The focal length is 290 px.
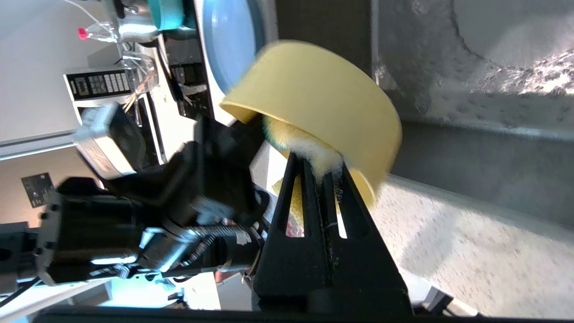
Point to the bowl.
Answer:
(323,99)

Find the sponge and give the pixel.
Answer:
(309, 150)

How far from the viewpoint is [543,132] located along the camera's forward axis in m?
0.349

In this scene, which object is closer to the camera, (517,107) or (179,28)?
(517,107)

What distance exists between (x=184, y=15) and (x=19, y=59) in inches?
46.29

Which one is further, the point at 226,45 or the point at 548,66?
the point at 226,45

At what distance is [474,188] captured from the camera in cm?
26.9

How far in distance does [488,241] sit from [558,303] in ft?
0.183

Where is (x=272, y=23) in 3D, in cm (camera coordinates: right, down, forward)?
(-2.2, -20.6, 42.2)

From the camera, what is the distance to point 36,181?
278.6 cm

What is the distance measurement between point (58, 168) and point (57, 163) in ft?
0.181

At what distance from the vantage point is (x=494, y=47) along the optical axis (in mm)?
373

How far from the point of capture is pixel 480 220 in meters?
0.239

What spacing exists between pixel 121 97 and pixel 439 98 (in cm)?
119.1

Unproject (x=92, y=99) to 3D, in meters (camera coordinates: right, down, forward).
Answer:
(-0.776, -0.252, 1.135)

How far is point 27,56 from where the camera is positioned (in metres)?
1.312

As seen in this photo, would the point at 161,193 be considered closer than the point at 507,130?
Yes

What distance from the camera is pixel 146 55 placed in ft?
3.359

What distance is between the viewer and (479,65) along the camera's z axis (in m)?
0.393
